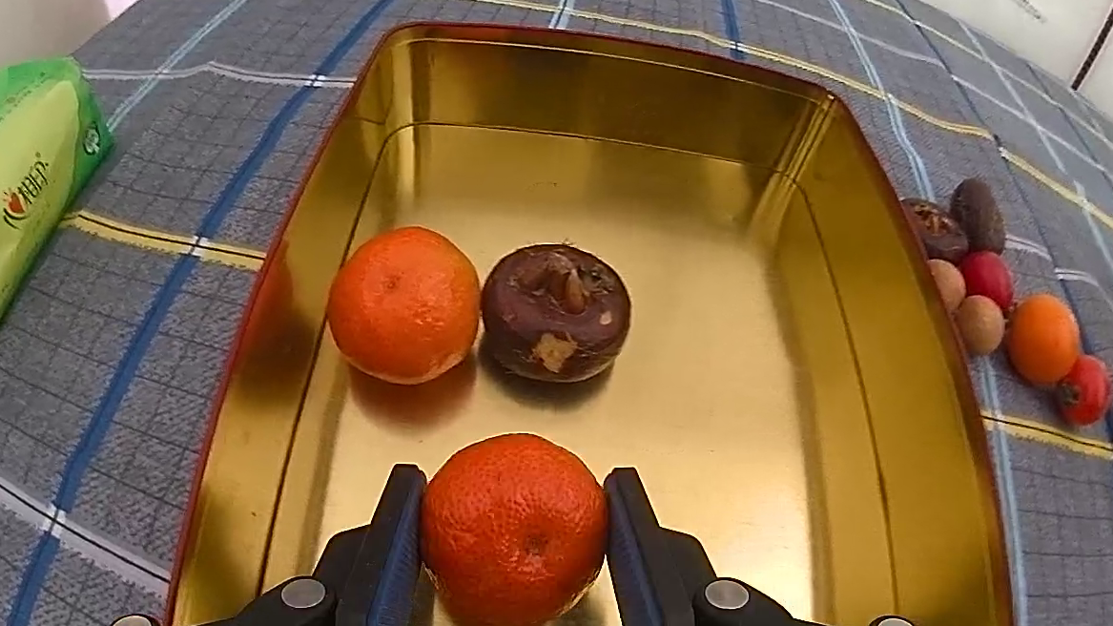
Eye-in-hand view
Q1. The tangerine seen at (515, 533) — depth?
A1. 10.0 cm.

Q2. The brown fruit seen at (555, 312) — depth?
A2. 15.4 cm.

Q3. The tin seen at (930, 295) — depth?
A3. 13.8 cm.

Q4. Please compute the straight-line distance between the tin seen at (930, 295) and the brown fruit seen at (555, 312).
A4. 11.0 cm.

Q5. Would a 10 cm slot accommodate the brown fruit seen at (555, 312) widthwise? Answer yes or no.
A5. Yes.

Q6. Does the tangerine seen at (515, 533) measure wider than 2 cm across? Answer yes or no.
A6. Yes.

